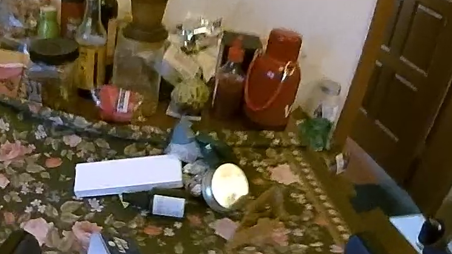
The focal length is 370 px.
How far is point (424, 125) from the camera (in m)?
1.636
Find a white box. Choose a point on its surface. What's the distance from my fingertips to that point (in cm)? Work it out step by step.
Where the fingertips would meet: pixel (191, 227), depth: about 13.1 cm
White box: pixel (125, 175), depth: about 51.2 cm
Forward = object depth - fingertip depth = 51.2 - 13.1 = 38.1 cm
Right of the fingertips: about -9.2 cm
Down from the fingertips: about 2.9 cm
Total distance = sqrt(forward^2 + right^2 + down^2) = sqrt(38.1^2 + (-9.2)^2 + 2.9^2) = 39.3 cm
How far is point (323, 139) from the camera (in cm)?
97.6
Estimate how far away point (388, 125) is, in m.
1.869
